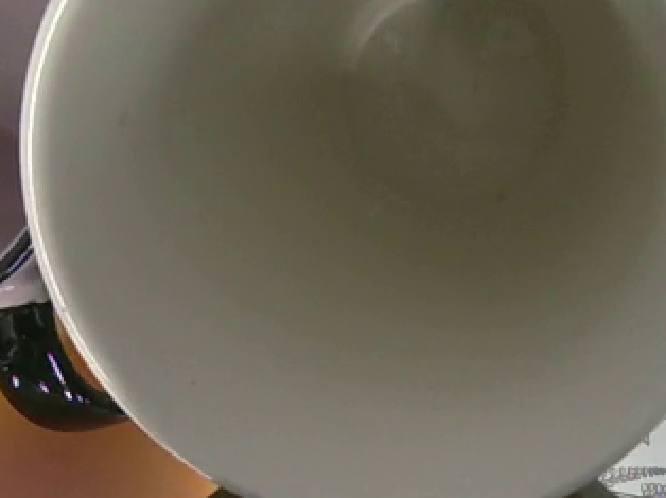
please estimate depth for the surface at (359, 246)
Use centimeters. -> 15.4 cm.
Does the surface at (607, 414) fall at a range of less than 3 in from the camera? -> No.
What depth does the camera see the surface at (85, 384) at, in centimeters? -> 14.9 cm.
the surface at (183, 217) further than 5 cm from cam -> Yes.
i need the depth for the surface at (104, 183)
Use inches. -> 4.3 in.
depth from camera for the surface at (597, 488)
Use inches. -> 4.3 in.
